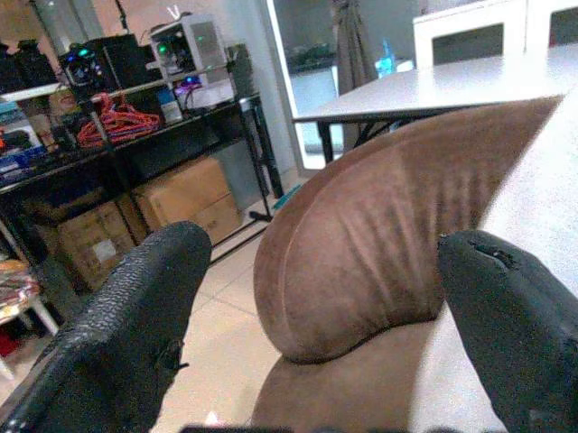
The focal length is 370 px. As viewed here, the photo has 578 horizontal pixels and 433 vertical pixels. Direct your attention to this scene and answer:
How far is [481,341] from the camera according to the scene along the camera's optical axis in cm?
8.0

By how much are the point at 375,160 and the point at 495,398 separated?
2.165 ft

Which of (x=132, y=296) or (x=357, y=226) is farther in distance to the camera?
(x=357, y=226)

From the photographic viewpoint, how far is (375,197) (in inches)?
26.95

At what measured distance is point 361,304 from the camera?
2.258 ft

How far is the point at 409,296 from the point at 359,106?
535 mm

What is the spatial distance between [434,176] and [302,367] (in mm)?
429

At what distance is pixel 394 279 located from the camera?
0.693 m

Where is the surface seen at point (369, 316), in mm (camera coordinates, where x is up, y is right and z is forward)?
(-191, 149, 701)

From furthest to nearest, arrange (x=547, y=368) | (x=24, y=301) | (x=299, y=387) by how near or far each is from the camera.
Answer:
(x=24, y=301)
(x=299, y=387)
(x=547, y=368)

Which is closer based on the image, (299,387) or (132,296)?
(132,296)

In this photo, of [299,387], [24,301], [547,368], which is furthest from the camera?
[24,301]

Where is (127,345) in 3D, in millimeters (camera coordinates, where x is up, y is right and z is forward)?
(-22, -28, 63)

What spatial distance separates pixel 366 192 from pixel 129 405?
2.125 feet

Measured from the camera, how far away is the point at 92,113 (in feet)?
4.683

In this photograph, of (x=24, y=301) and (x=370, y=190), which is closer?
(x=370, y=190)

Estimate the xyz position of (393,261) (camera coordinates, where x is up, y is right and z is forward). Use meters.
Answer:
(-0.084, 0.190, 0.687)

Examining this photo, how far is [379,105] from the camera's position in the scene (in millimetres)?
944

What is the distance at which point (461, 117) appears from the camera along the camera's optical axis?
68.6 centimetres

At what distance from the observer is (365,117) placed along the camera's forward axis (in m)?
0.924

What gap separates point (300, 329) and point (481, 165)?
16.79 inches

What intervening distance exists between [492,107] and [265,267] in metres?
0.511

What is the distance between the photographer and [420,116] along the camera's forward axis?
833mm
